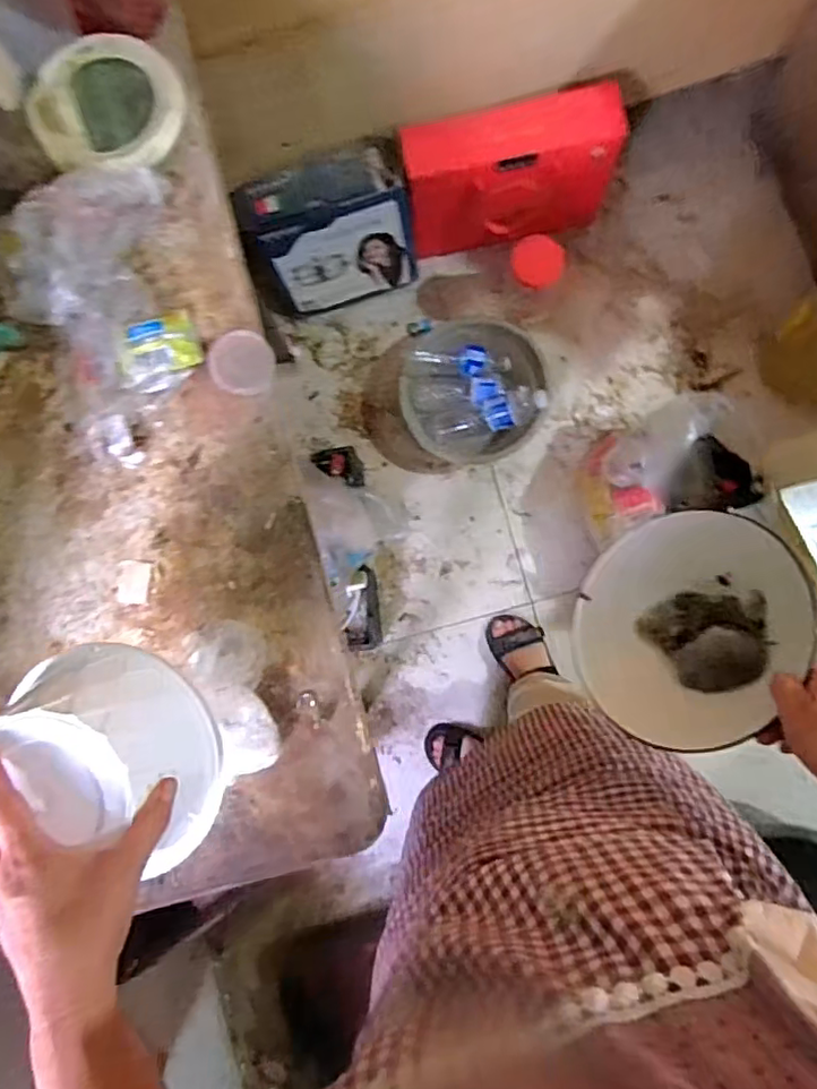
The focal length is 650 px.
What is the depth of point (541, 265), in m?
1.129
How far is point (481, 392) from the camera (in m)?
1.224
